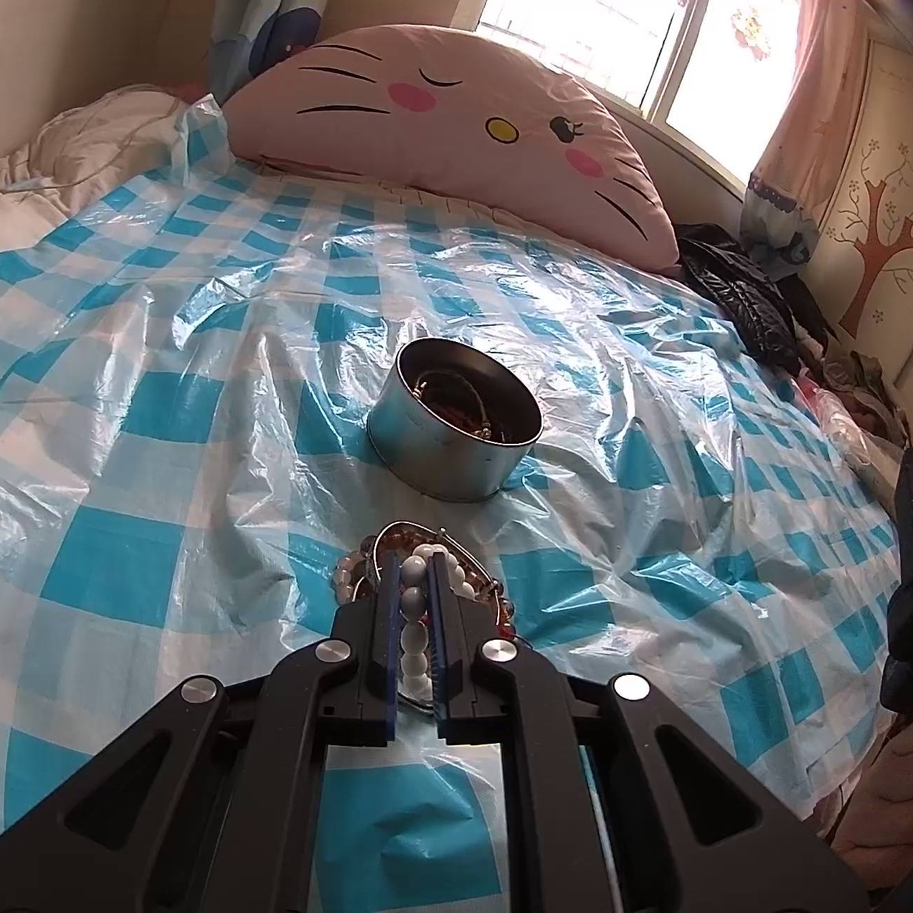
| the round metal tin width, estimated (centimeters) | 8.7 |
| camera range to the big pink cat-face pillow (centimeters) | 65.7 |
